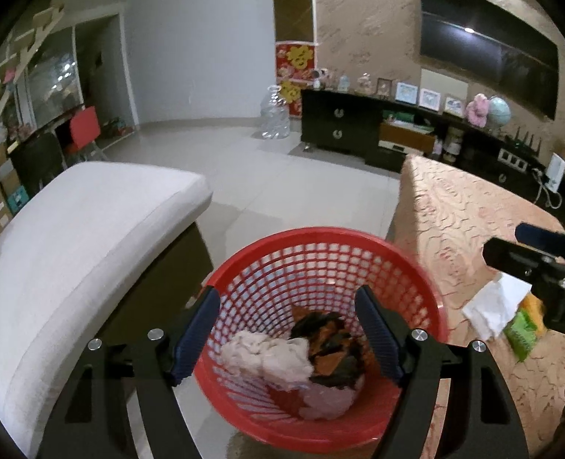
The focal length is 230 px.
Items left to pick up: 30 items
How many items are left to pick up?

There are 30 items left to pick up.

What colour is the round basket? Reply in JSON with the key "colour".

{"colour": "red"}

Please compare point (207, 256) and the spot at (323, 400) and say which is nearer to the camera.

the spot at (323, 400)

Estimate the distance from the camera to point (399, 51). I need it in millimeters. No need to be exact. Don't use digits.

one thousand seventy-six millimetres

Camera-to-spot at (330, 348) range? I need it in millimeters. No need to be exact. Don't use digits.

two hundred four millimetres

Point (157, 241) or point (384, 194): which one is nearer the camera?

point (157, 241)

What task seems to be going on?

The gripper seems to be putting crumpled items from the table into a basket.

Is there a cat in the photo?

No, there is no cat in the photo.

